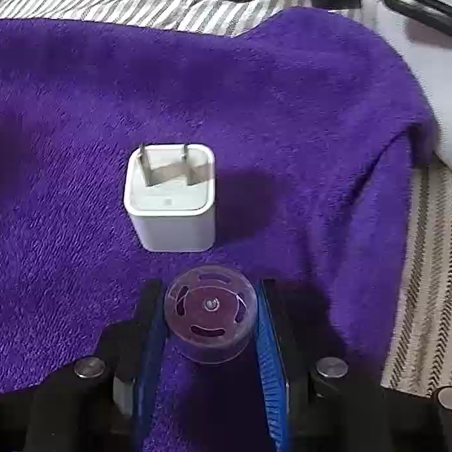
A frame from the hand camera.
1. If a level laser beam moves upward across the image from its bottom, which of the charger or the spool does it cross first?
the spool
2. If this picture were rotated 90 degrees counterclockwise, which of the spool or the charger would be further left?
the charger
